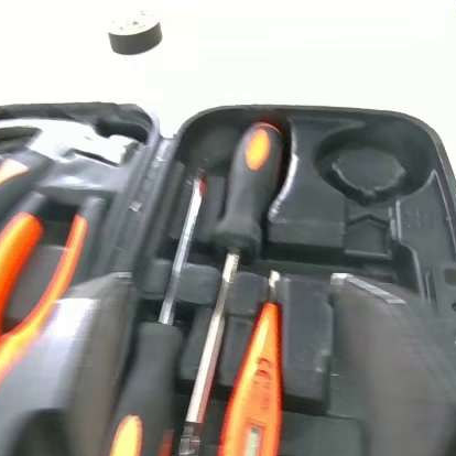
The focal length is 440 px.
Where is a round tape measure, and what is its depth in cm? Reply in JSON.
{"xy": [136, 33], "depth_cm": 35.2}
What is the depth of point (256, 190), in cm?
21.3
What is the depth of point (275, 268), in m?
0.20
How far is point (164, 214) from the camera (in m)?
0.21
